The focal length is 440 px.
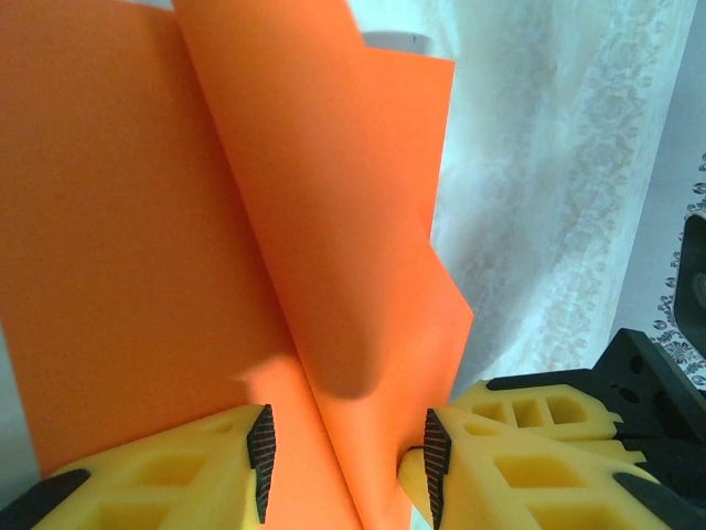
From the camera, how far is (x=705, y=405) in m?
0.14

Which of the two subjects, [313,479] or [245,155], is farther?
[313,479]

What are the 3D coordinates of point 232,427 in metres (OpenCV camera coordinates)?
(-0.021, 0.029, 0.079)

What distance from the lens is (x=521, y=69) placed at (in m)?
0.16

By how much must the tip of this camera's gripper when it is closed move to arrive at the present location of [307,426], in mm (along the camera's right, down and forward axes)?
(-10, 5, 15)

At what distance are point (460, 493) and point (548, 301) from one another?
0.725ft

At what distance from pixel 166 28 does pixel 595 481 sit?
3.55 inches

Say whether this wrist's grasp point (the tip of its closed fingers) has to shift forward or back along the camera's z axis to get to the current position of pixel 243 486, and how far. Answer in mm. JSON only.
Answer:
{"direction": "back", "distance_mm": 19}

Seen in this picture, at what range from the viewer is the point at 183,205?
7.1 cm

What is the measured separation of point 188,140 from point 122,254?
0.067 feet

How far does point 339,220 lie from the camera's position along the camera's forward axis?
7.9cm

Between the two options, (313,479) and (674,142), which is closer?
(313,479)

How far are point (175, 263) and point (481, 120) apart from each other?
0.367 feet

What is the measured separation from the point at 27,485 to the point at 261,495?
4.2 cm

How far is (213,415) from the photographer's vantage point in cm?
8.4

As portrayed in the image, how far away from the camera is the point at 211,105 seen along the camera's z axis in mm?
66

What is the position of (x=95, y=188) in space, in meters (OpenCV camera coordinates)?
(-0.035, -0.011, 0.061)

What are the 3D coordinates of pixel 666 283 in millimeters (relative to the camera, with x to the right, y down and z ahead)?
(411, 19, 550)

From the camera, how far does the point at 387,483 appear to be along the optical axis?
0.13m

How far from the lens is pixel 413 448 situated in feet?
0.44

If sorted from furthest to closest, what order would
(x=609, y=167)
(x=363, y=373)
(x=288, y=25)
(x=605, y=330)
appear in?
(x=605, y=330) → (x=609, y=167) → (x=363, y=373) → (x=288, y=25)

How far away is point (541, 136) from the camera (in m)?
0.19

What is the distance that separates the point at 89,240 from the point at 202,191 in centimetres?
1.9

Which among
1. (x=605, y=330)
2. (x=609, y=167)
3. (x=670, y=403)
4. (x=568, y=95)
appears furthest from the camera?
(x=605, y=330)

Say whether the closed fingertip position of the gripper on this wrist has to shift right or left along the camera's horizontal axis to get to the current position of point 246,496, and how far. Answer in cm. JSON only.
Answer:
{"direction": "left", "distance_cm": 1.9}

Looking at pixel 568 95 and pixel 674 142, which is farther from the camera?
pixel 674 142

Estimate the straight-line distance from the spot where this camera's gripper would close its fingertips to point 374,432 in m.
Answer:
0.02
